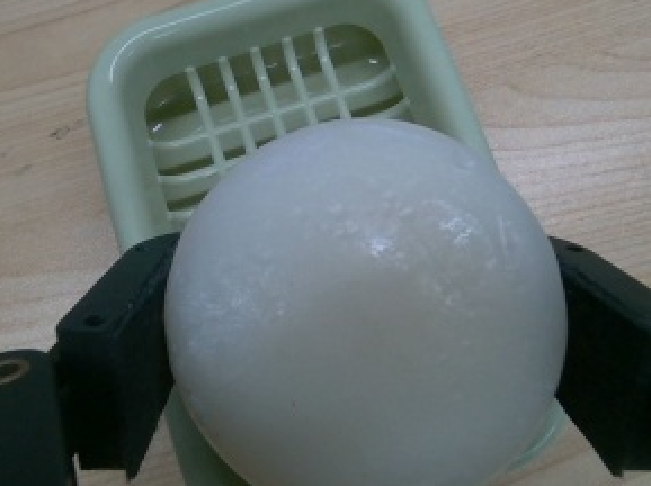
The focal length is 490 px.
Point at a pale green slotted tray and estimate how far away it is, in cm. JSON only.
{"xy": [293, 52], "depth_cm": 12.9}
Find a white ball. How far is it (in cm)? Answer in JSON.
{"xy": [368, 298], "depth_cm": 6.8}
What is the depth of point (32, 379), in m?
0.063
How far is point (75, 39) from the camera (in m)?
0.151
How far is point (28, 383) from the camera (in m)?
0.062
